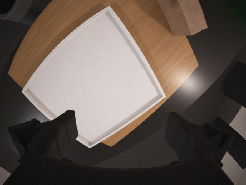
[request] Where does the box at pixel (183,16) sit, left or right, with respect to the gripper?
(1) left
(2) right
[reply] 2
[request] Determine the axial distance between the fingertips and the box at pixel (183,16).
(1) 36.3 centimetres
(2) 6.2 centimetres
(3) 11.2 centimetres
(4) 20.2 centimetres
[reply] 3
